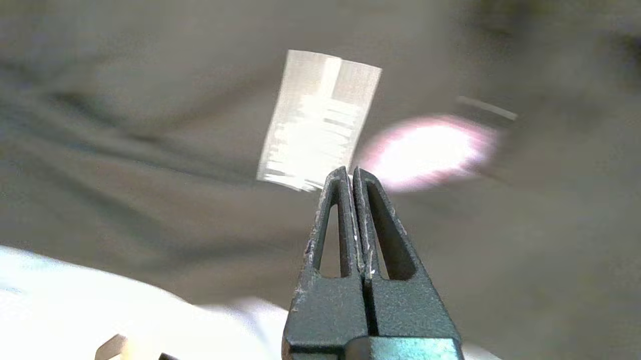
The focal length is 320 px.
true width of the neck tag (mm) = 58
length (the neck tag) (mm) = 86
